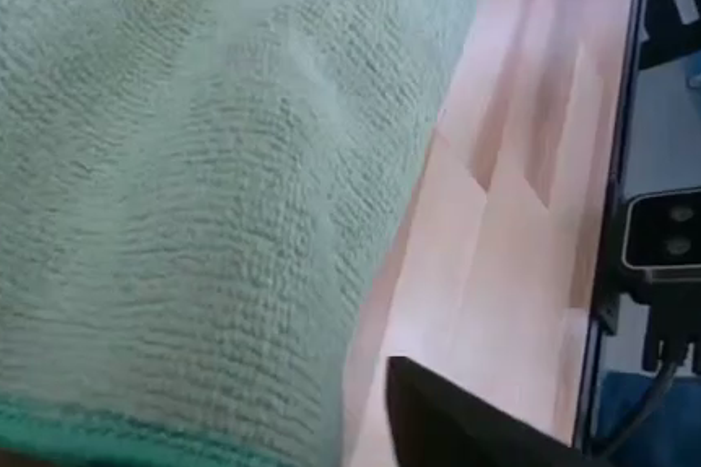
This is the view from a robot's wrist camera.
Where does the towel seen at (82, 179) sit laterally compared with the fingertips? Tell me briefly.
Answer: 4.4 cm left, more or less.
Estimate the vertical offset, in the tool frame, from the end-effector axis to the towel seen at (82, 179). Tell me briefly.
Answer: It's 4.2 cm up.
